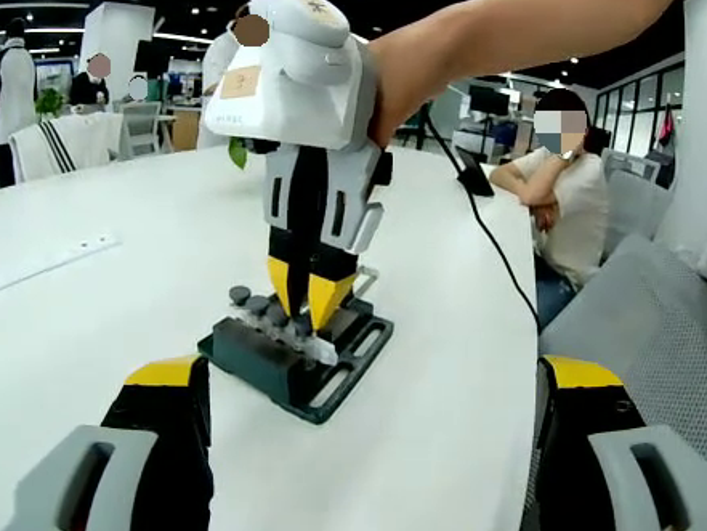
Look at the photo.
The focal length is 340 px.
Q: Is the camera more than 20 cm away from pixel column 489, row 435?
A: yep
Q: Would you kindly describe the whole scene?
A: A hand holds a white and grey gripper with yellow-tipped jaws over a black holder on a white table, where there are some small clear items with dark caps. The jaws of another gripper show at the bottom corners. Behind the table is an office-like room with chairs, and a person in a light top is seated on the right.
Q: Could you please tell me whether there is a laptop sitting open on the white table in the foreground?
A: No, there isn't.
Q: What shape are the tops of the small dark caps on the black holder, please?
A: Round
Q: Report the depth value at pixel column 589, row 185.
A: about 88.5 cm
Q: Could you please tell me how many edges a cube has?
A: Twelve
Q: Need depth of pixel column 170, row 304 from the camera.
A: about 34.2 cm
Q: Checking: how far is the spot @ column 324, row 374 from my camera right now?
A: about 28.0 cm
